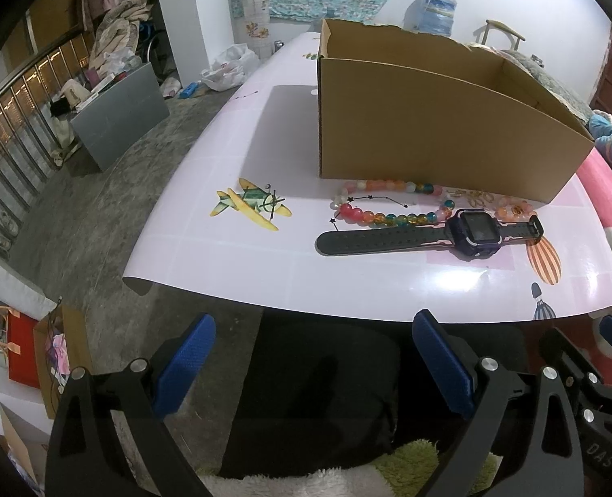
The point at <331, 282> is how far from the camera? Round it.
0.17 m

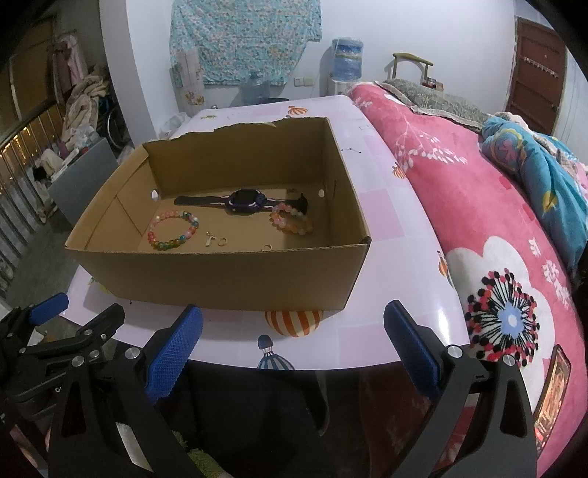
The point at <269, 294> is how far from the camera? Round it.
0.19 m

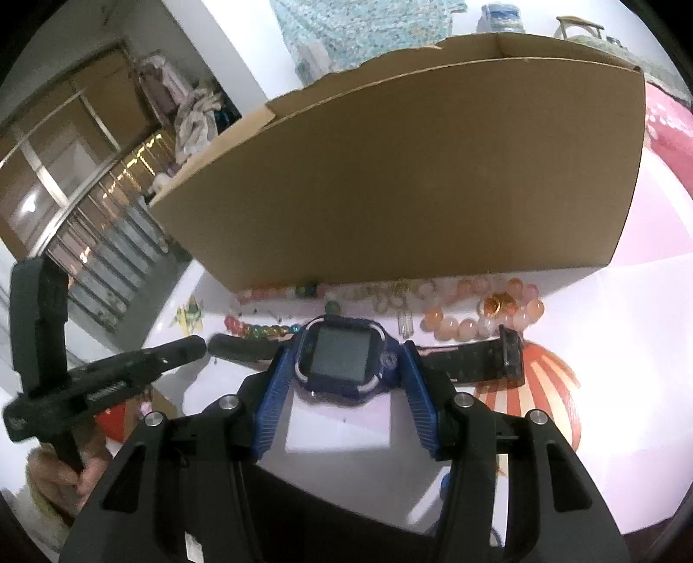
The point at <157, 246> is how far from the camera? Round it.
2.02 m

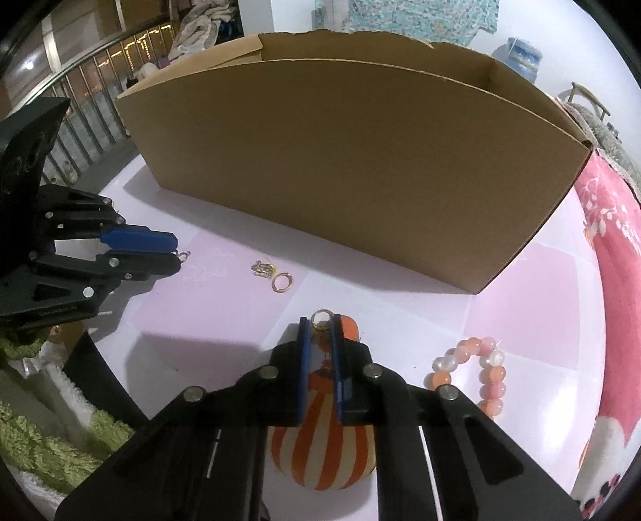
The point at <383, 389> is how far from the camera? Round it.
0.07 m

